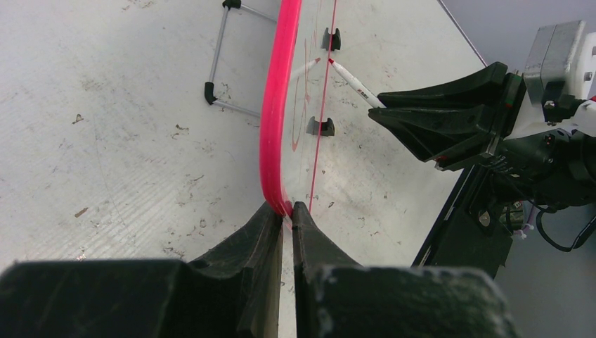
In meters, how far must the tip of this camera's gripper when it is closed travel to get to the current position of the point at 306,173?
0.250

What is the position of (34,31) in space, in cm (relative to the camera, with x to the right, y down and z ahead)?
(-25.7, -13.9, 29.5)

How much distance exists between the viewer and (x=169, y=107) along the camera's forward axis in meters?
0.338

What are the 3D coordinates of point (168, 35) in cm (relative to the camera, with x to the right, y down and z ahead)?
(-15.0, -16.1, 35.3)

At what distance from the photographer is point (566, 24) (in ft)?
0.619

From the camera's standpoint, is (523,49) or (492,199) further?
(523,49)

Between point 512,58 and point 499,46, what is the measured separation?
4.1 cm

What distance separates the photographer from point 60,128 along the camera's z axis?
28.8 centimetres

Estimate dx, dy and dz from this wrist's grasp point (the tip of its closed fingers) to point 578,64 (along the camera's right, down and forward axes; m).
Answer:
(0.175, -0.082, 0.031)

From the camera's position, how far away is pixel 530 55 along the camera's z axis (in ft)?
0.643

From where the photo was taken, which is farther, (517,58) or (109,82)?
(517,58)

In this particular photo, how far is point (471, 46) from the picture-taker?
64.2 centimetres

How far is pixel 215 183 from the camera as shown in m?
0.344

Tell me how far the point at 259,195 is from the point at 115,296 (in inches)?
13.09

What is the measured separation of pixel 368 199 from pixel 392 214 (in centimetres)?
4.8

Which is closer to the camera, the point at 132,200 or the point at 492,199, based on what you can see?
the point at 132,200

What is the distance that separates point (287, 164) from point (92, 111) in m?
0.219

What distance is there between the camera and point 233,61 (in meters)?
0.383

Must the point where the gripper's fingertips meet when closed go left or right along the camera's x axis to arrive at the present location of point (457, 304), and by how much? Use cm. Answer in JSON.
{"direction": "right", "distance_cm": 2.2}

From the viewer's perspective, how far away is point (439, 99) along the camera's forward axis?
11.19 inches

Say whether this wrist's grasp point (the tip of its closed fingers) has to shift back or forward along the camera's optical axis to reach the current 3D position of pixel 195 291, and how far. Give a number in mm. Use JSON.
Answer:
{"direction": "back", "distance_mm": 111}

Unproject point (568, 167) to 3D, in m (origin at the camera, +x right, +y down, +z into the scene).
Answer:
(0.229, -0.004, 0.252)

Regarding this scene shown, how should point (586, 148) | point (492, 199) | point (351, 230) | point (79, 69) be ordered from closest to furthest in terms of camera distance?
1. point (586, 148)
2. point (79, 69)
3. point (351, 230)
4. point (492, 199)

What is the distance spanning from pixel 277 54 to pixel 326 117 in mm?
354

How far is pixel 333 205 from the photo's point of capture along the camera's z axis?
1.335 ft

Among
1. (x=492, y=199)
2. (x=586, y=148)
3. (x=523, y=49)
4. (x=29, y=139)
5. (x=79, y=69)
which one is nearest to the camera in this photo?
(x=586, y=148)

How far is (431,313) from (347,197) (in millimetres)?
393
